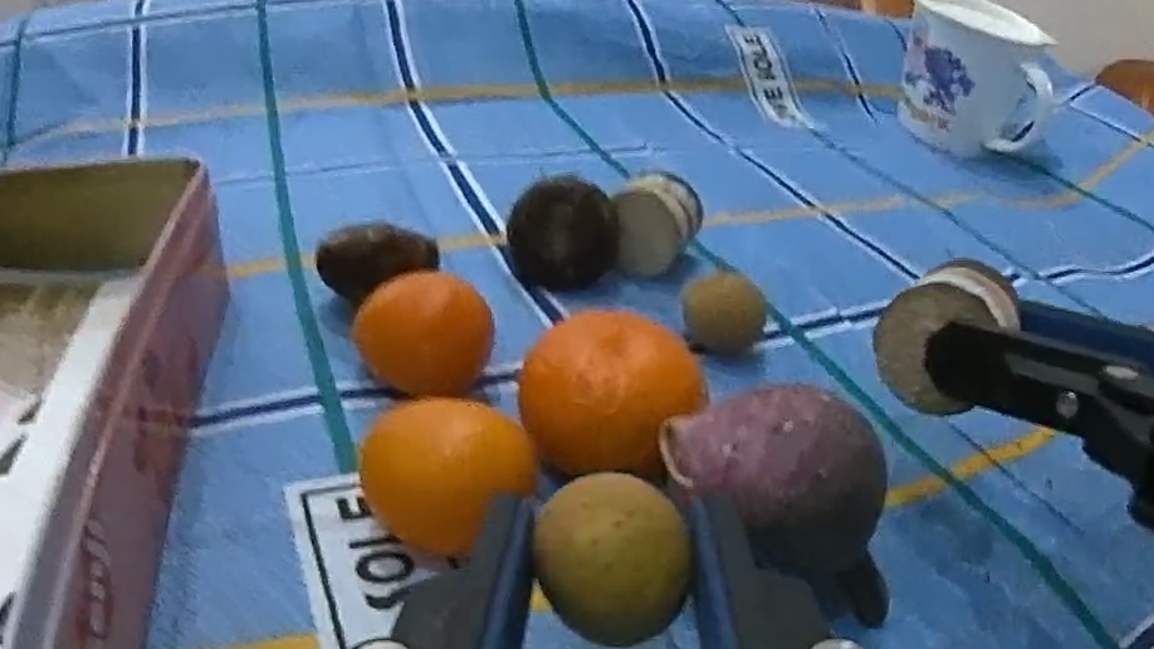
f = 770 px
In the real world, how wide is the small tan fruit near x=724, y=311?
2.9 centimeters
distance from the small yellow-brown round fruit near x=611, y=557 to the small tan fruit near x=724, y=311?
14.3 centimeters
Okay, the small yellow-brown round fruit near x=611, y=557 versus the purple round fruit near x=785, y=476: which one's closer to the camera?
The small yellow-brown round fruit
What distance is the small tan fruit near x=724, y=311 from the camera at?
24.1 centimeters
